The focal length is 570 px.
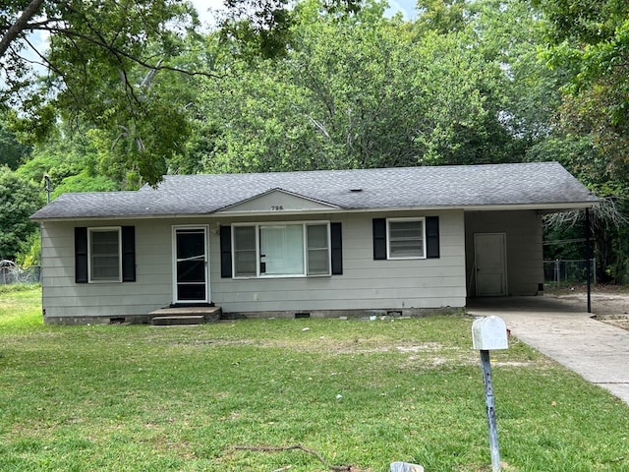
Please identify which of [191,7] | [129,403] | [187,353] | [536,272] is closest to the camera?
[129,403]

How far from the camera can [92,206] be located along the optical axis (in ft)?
46.3

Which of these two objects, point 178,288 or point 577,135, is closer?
point 178,288

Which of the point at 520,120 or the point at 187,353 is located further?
the point at 520,120

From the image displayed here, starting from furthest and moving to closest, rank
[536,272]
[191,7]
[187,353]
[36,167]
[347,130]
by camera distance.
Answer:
1. [36,167]
2. [347,130]
3. [536,272]
4. [191,7]
5. [187,353]

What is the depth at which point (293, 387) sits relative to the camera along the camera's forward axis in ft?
21.1

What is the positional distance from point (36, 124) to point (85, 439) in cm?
833

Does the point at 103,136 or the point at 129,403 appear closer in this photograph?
the point at 129,403

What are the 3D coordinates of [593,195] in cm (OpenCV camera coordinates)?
(641, -94, 1317)

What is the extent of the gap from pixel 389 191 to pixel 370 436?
10.3 meters

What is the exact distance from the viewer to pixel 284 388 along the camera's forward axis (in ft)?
21.0

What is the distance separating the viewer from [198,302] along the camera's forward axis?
13.9 metres

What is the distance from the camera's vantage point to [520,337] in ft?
32.5

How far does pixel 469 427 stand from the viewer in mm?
4836

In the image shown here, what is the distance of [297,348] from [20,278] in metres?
21.0

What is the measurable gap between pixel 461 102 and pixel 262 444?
19289 millimetres

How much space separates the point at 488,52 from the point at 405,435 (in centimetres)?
2636

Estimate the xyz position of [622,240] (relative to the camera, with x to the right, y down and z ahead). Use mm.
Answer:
(11678, 168, 21688)

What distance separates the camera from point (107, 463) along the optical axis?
13.7ft

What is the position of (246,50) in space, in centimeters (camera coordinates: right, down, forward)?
(-134, -363, 1123)

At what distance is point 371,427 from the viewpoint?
191 inches

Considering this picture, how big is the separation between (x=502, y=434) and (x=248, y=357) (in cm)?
464

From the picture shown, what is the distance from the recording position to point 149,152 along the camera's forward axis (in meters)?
11.5
